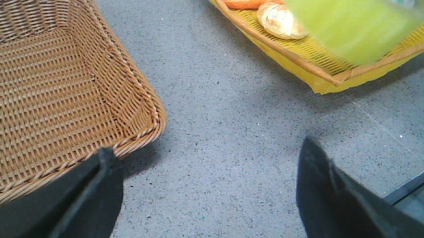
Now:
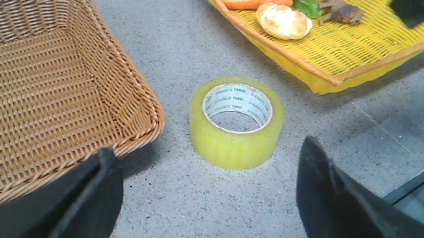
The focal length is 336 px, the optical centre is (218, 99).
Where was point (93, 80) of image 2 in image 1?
[93, 80]
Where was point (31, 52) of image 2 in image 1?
[32, 51]
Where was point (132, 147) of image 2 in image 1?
[133, 146]
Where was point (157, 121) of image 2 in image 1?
[158, 121]
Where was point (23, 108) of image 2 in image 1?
[24, 107]
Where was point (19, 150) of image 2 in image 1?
[20, 150]
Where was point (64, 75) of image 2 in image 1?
[65, 74]
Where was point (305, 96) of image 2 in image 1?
[306, 96]
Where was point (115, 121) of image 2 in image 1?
[115, 120]
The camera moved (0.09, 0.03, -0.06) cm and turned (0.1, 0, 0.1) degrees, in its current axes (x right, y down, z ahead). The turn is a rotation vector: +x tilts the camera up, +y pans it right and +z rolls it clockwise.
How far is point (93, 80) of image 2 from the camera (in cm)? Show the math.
In image 1: (93, 80)
Lens distortion: small
With the camera's turn undone = (93, 80) rotated by (-0.1, 0, -0.1) degrees = (93, 81)
Parallax in y = 81 - 80 = 1 px, too small to triangulate
Depth by eye ≈ 45.6 cm
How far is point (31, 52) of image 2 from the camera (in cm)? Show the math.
In image 1: (32, 51)
Lens distortion: small
With the camera's turn undone = (32, 51) rotated by (-0.1, 0, -0.1) degrees = (32, 52)
Parallax in x = 32 - 31 = 1 px, too small to triangulate
Depth by eye ≈ 48.7 cm
